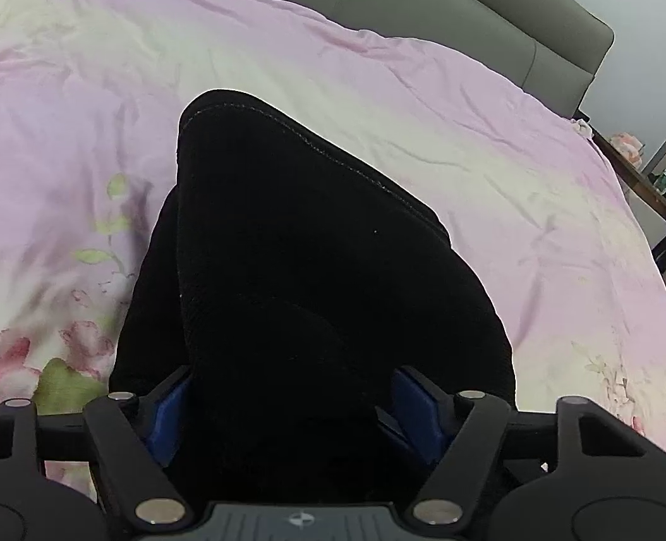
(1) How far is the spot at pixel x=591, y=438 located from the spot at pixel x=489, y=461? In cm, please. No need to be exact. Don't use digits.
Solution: Three centimetres.
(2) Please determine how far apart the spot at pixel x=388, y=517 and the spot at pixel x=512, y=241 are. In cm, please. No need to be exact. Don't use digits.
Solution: Sixty-three centimetres.
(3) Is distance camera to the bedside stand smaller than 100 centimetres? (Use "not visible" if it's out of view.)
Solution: No.
